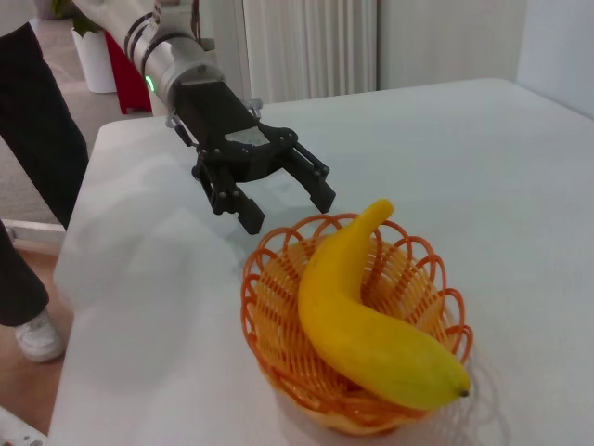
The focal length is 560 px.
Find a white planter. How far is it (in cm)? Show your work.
Pixel: (91, 46)
Opposite edges: (88, 32), (101, 92)
Apparent span = √((101 - 88)² + (92 - 32)²) = 61 px
Actual span ≈ 37.3 cm
Distance from the camera = focal length × actual span / apparent span = 560 × 37.3 / 61 = 342.4 cm
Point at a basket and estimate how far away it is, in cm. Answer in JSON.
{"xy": [403, 287], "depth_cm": 36.8}
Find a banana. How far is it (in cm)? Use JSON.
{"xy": [380, 352], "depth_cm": 25.6}
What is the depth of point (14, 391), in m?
1.43
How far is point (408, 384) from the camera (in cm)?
24.5
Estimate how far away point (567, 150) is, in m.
0.61
